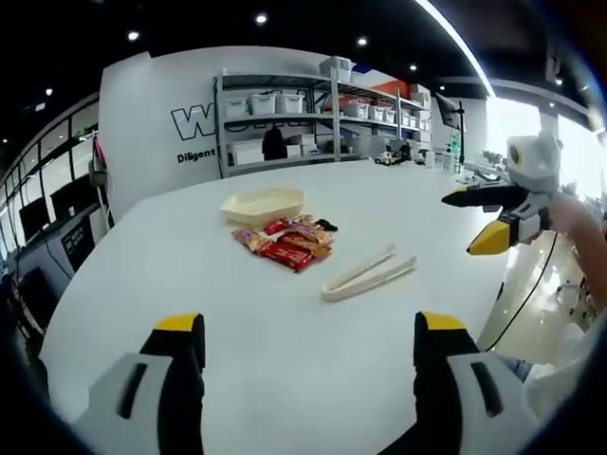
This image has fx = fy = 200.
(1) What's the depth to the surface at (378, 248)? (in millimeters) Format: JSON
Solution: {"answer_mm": 302}
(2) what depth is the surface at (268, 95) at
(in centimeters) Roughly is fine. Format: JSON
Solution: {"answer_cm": 182}
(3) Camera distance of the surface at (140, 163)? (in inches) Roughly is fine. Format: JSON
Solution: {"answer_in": 68}
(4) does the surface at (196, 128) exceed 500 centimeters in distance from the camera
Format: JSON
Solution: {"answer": false}
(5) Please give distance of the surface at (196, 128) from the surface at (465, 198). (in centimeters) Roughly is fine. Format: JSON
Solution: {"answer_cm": 276}
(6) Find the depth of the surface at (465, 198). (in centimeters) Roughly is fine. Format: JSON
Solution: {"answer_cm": 22}
